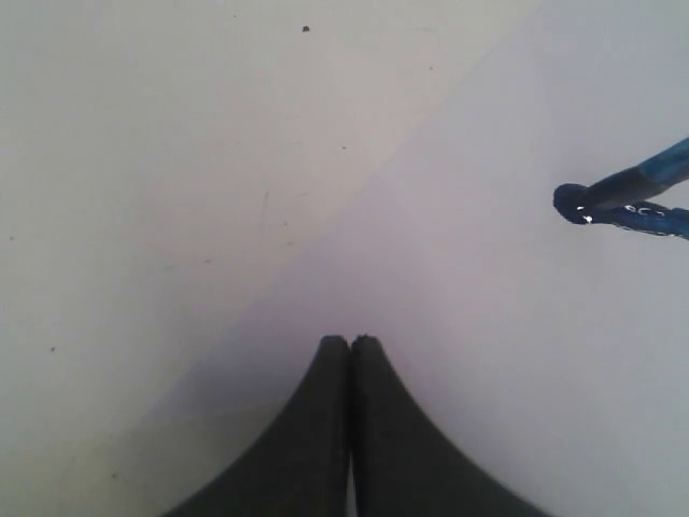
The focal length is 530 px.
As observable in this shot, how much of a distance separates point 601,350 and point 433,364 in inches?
2.44

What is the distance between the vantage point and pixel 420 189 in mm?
176

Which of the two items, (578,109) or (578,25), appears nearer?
(578,109)

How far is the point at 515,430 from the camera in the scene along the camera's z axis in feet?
0.483

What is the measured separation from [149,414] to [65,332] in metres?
0.026

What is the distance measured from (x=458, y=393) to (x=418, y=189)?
2.60 inches

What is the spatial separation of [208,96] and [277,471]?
0.403 ft

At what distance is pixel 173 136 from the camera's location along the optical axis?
0.496 feet

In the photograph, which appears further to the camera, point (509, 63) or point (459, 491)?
point (509, 63)

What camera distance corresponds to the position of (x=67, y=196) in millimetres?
132

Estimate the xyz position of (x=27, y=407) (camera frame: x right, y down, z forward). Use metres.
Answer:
(-0.064, 0.035, 0.109)

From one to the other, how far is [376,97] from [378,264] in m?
0.066

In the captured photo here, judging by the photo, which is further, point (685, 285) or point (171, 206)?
point (685, 285)

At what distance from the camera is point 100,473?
0.108m

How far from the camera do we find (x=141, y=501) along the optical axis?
0.357 feet

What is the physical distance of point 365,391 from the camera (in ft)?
0.298

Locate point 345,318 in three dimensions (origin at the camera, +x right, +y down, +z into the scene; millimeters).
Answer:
(1, 23, 144)

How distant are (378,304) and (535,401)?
0.054 m

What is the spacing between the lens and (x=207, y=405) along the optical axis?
0.399 feet

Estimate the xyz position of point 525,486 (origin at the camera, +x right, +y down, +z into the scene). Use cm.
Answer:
(4.8, 6.6, 14.0)

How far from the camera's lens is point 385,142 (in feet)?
0.591

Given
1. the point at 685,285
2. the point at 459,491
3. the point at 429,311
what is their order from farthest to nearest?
the point at 685,285 > the point at 429,311 > the point at 459,491

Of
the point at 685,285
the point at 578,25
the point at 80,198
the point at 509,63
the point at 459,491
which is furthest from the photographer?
the point at 578,25
